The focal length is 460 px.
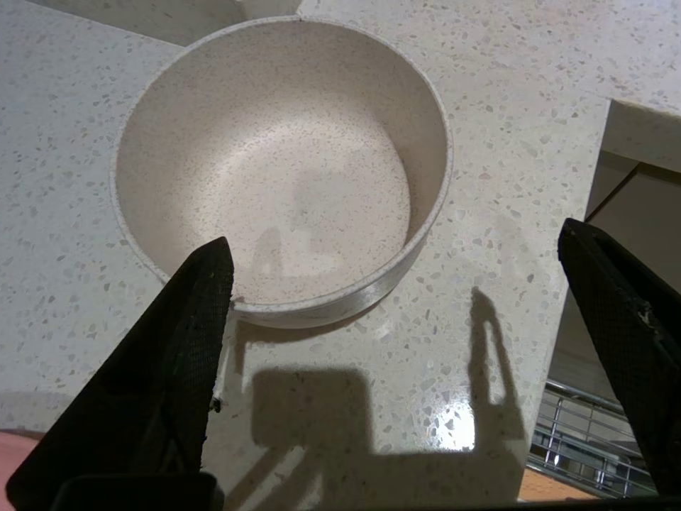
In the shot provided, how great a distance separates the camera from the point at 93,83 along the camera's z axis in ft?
0.73

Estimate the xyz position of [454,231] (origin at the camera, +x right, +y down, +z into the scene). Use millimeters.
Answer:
(46, -10, 185)

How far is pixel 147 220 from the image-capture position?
0.499 ft

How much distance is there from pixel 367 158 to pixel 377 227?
0.03 m

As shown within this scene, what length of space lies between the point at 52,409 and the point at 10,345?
32 mm

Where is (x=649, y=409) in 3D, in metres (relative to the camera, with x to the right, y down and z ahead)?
(0.054, 0.027, 0.077)

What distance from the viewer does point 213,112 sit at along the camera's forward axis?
0.583 feet

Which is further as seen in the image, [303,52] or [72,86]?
[72,86]

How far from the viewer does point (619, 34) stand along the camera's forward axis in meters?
0.21

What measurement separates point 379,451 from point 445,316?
54mm

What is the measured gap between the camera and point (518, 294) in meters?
0.17

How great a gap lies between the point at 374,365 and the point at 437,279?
0.04 m

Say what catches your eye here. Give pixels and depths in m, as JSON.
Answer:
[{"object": "white speckled counter", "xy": [18, 177], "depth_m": 0.208}, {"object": "cream speckled bowl", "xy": [279, 163], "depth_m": 0.194}]

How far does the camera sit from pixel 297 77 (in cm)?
17.6

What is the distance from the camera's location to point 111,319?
18.5 cm

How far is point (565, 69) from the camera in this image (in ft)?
0.67
